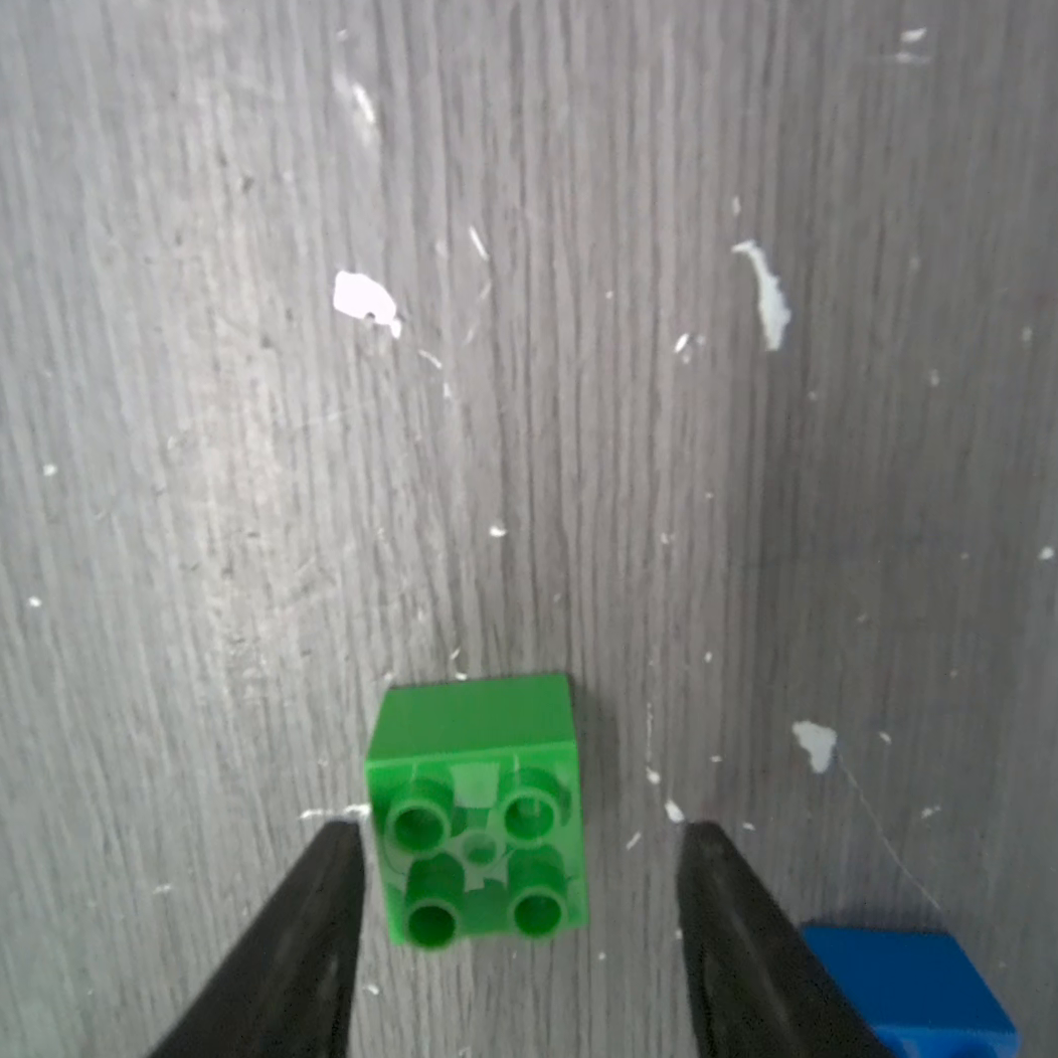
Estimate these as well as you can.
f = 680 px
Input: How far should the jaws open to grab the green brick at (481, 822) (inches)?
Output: 1.2
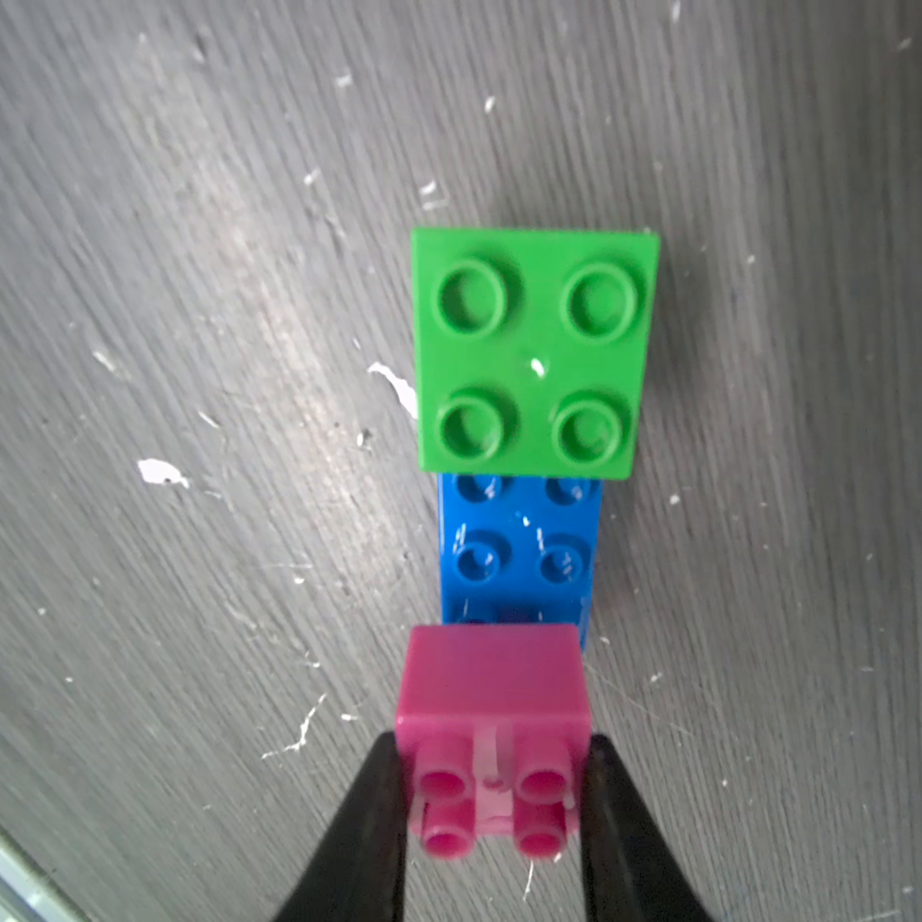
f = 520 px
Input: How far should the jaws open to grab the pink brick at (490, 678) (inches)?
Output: 1.2
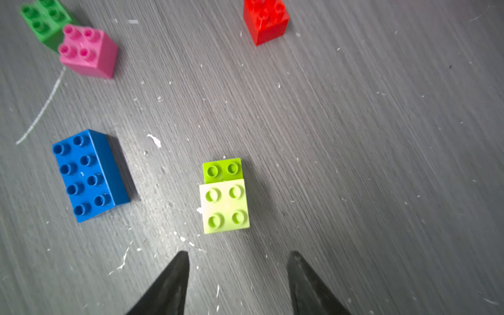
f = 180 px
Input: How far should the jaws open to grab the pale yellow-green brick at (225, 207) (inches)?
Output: 1.2
